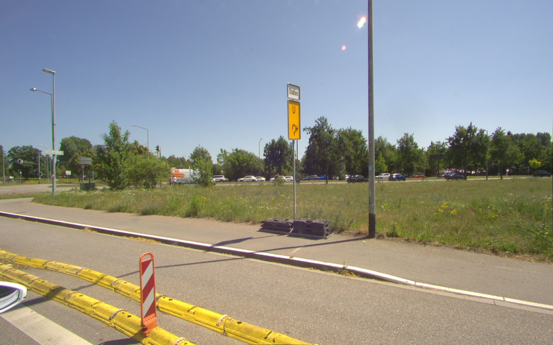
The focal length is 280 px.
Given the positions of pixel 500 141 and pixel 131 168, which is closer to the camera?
pixel 131 168

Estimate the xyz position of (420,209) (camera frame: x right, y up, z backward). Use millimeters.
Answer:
(5671, -1188, -11146)

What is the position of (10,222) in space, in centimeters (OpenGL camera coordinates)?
(-963, -155, -1021)

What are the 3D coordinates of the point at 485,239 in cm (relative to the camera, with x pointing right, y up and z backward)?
(425, -121, -576)

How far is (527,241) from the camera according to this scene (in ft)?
18.7

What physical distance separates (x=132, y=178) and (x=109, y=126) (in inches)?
198

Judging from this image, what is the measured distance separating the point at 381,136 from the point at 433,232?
77006 mm

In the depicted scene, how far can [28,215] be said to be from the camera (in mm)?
11205

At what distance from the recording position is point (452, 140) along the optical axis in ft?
183

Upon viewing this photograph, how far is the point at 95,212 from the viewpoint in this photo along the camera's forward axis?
1169 cm

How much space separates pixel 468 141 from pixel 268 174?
44.6 meters

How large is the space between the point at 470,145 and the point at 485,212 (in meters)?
53.3

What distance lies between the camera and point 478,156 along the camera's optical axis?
52.6 meters

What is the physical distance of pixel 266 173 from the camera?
76142 millimetres

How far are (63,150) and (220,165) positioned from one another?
52.3 m

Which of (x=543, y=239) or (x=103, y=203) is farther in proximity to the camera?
(x=103, y=203)

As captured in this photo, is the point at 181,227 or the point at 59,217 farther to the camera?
the point at 59,217

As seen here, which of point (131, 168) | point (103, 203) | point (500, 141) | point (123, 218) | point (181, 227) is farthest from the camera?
point (500, 141)

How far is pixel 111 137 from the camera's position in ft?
78.1

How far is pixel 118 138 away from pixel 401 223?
2394 cm

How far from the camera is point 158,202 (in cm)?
1101

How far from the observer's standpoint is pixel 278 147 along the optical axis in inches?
2679

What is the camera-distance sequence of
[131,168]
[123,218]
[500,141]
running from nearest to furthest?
[123,218] → [131,168] → [500,141]
